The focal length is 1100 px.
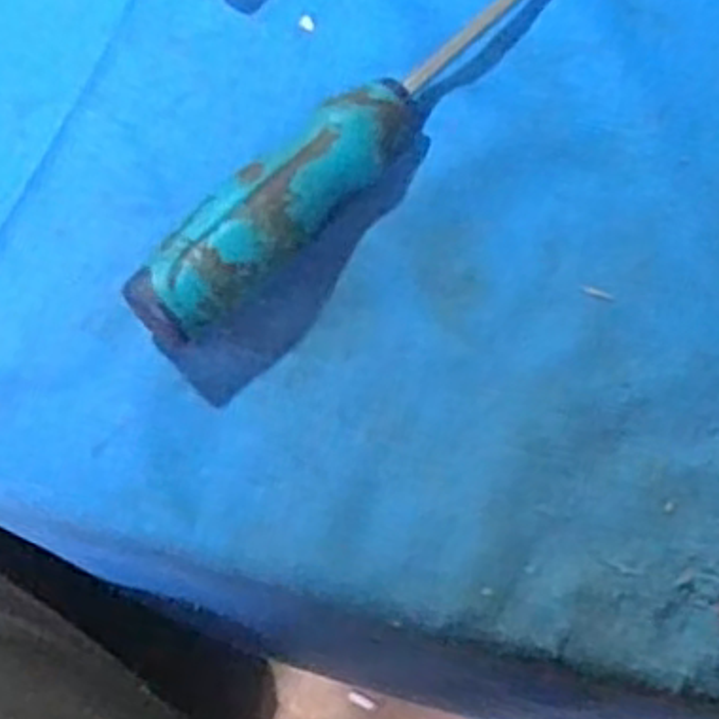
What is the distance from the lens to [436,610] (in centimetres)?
31.1

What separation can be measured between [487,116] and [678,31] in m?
0.07

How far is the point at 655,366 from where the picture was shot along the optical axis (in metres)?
0.33

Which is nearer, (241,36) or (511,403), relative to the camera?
(511,403)

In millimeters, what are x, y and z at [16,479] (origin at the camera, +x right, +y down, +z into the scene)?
(-102, 36, 328)

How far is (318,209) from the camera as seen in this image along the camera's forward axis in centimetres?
33.1

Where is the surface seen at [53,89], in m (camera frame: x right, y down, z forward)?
(-0.103, -0.091, 0.370)

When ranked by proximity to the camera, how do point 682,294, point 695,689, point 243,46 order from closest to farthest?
point 695,689 < point 682,294 < point 243,46

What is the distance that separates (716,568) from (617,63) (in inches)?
6.58

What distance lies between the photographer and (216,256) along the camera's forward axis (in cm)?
31.7

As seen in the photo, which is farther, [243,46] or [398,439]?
[243,46]

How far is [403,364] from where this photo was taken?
0.34m

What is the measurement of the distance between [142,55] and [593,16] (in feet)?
0.50

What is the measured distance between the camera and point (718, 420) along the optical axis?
0.32 meters

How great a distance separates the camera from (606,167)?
0.35 meters

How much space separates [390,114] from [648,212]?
0.287ft

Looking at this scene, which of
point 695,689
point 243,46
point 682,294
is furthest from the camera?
point 243,46

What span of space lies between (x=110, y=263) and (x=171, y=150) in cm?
4.4

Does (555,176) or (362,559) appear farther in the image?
(555,176)

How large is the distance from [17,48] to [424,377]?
182 mm

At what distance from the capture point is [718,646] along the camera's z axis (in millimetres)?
303

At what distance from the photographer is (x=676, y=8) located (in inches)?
14.69

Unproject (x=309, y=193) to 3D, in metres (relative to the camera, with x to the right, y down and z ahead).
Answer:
(-0.015, -0.049, 0.328)
